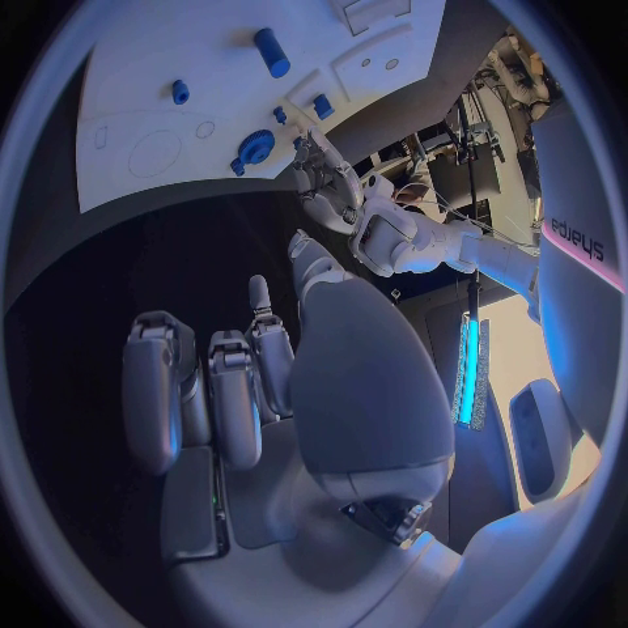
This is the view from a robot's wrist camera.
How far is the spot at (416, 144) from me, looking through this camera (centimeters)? 91.9 centimeters
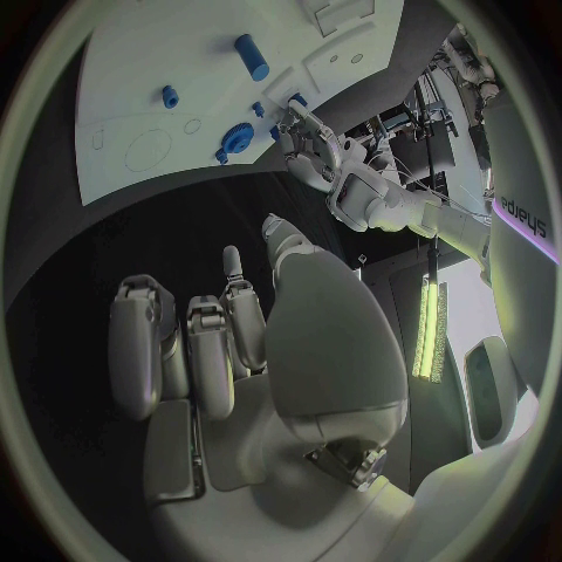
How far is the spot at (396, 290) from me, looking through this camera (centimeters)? 176.3 centimeters
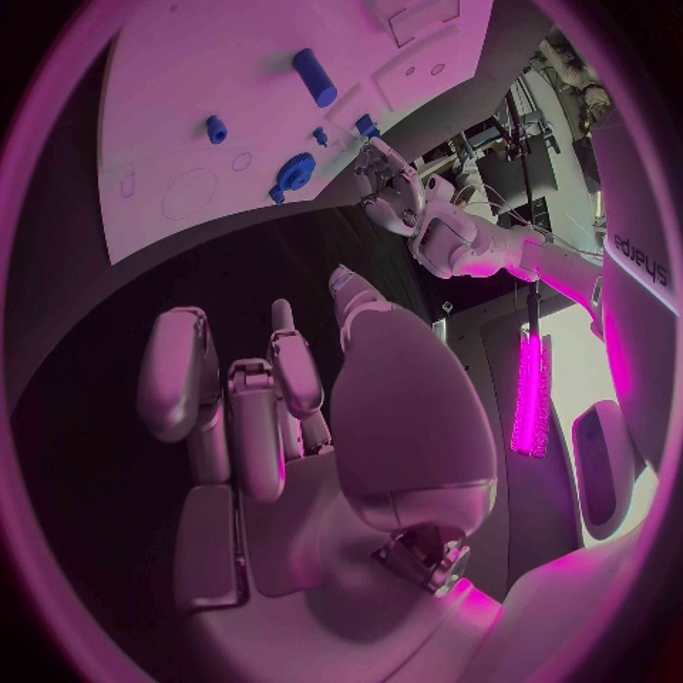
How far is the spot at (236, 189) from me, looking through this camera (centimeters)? 19.8 centimeters
